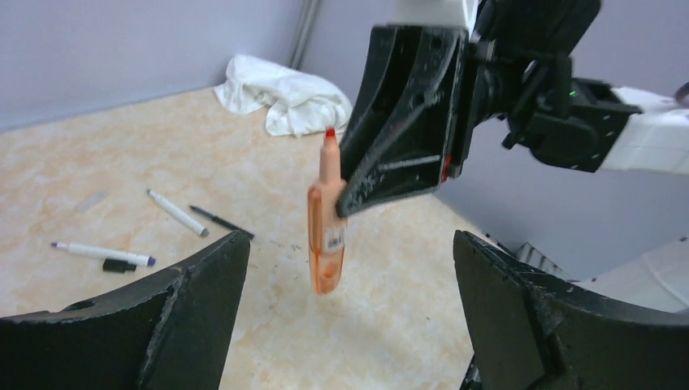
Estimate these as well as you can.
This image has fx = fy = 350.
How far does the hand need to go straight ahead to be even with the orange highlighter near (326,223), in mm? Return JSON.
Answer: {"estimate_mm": 38}
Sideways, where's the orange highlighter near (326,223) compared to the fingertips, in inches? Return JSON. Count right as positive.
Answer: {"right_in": -0.6}
